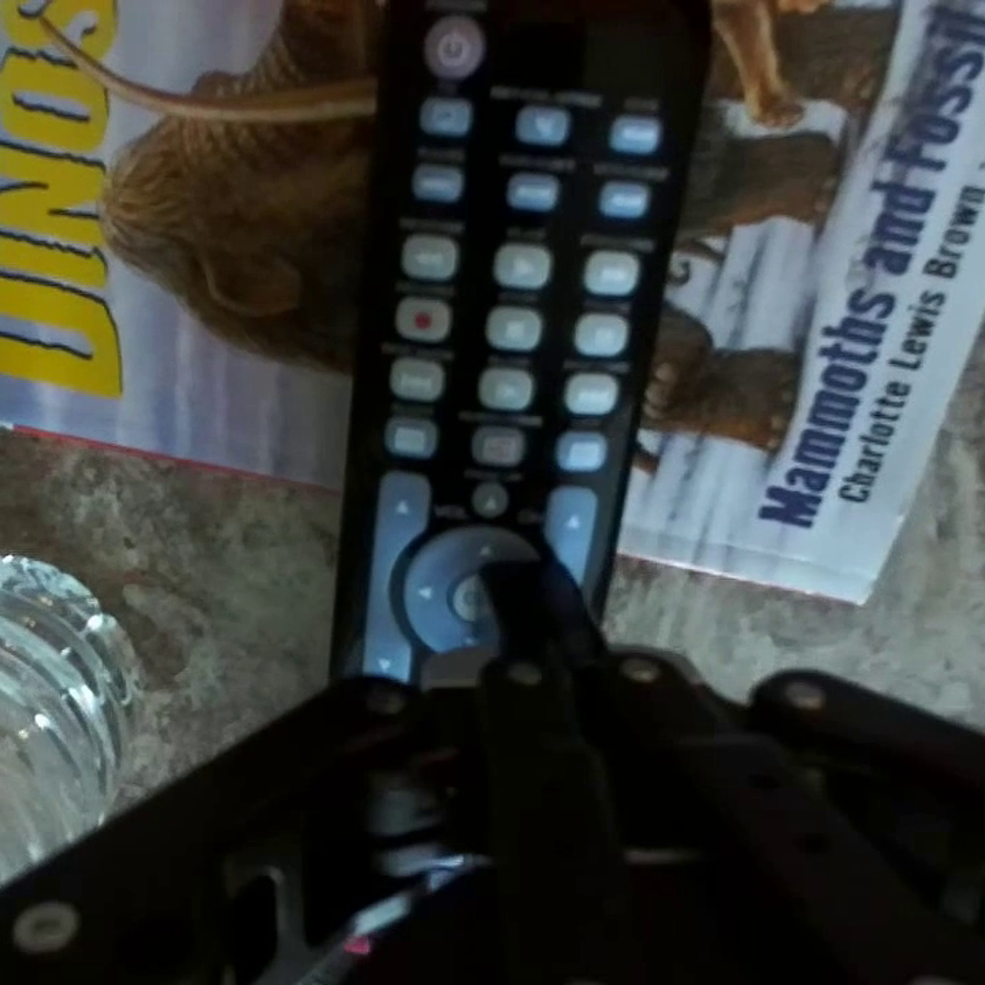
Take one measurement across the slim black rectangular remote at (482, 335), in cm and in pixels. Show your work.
Real size ~ 4.7 cm
Edge pixels: (360, 324), (652, 351)
Size in pixels = sqrt((652 - 360)**2 + (351 - 324)**2) = 293 px
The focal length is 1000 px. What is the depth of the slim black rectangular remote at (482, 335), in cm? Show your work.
Depth = focal length * real size / size in pixels = 1000 * 4.7 / 293 = 16.0 cm
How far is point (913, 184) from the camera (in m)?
0.172
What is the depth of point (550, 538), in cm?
17.1
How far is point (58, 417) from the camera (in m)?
0.199
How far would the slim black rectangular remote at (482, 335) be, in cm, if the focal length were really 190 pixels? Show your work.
Depth = focal length * real size / size in pixels = 190 * 4.7 / 293 = 3.0 cm
